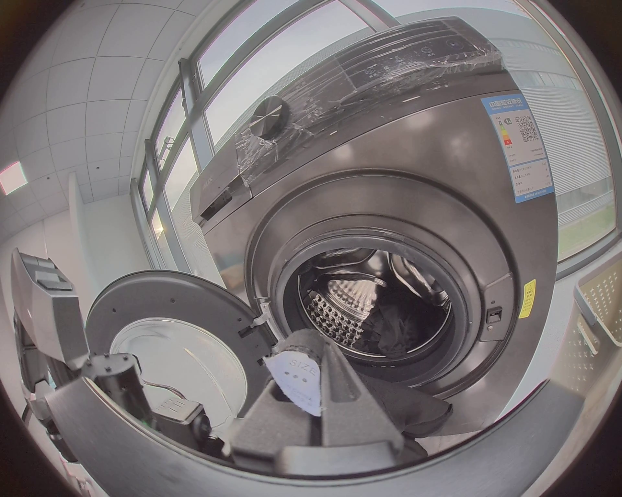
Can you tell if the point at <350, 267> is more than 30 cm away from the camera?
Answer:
Yep
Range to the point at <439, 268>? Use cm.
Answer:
16.0 cm
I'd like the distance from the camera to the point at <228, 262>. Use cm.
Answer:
33.5 cm
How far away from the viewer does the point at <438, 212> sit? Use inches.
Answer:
5.8 in
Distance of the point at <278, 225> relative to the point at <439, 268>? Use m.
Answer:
0.220 m
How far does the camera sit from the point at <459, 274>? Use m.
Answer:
0.153 m
